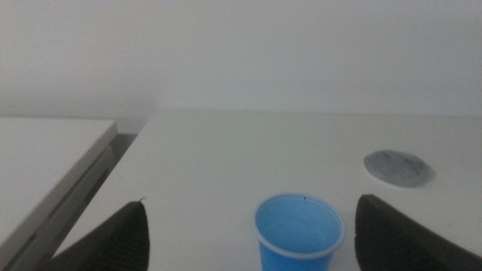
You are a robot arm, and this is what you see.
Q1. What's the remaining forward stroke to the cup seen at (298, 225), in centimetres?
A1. About 15.5 centimetres, forward only.

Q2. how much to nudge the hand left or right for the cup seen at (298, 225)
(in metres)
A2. Just about 0.047 metres to the right.

